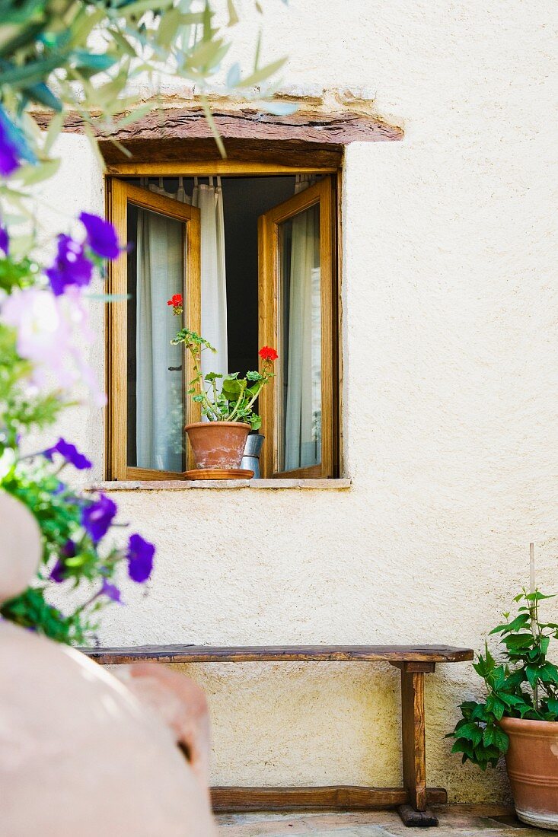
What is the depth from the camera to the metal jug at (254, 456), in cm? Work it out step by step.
Edges: (258, 433), (253, 478)
Real size parallel to the image plane ≈ 22.8 cm
Size in the image = √((258 − 253)² + (478 − 433)²) = 45 px
Focal length ≈ 860 px
Distance = focal length × real size ÷ size in the image = 860 × 22.8 ÷ 45 = 435.7 cm
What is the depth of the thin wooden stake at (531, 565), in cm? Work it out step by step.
Edges: (531, 542), (532, 593)
Real size parallel to the image plane ≈ 21.3 cm
Size in the image = √((532 − 531)² + (593 − 542)²) = 51 px
Distance = focal length × real size ÷ size in the image = 860 × 21.3 ÷ 51 = 359.2 cm
